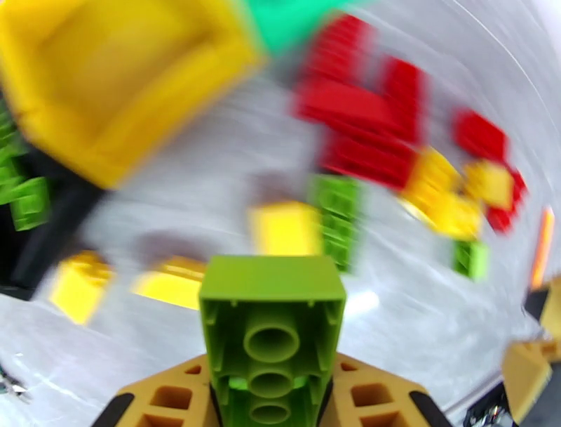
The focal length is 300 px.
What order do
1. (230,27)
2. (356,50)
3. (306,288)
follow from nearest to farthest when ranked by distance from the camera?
(306,288), (230,27), (356,50)

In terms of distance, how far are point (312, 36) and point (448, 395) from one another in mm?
413

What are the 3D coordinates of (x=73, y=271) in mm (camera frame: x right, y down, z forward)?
(-131, 34, 159)

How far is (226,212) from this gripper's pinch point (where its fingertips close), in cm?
12.5

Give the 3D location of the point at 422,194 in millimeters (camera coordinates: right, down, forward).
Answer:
(110, -19, 194)

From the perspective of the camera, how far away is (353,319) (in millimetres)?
224

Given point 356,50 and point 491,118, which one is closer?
point 356,50

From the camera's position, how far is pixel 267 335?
67mm

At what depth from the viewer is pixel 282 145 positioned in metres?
0.197

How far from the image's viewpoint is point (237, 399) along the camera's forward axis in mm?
76

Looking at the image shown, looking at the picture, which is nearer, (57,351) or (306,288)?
(306,288)

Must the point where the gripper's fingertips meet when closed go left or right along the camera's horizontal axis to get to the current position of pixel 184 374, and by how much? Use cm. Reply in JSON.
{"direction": "left", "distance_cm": 2.7}

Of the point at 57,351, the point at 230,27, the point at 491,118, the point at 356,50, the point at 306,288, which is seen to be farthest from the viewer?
the point at 491,118

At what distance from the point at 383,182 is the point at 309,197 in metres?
0.053

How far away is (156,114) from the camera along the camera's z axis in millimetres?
146

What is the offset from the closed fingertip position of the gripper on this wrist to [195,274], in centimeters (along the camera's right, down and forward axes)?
(-4.9, -1.5, 8.6)

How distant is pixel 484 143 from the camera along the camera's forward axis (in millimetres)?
197

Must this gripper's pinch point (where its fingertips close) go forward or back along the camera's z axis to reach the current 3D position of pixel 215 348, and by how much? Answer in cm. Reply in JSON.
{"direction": "back", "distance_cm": 2.6}

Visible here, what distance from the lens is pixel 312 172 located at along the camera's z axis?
203mm

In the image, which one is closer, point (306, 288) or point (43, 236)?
point (306, 288)

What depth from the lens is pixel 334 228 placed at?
0.620 ft

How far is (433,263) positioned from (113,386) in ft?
1.017

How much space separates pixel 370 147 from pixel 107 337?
24.8cm

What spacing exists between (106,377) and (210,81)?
0.830ft

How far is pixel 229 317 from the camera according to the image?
67 millimetres

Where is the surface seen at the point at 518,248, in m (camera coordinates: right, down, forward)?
(0.291, 0.033, 0.249)

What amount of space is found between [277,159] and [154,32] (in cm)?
13.5
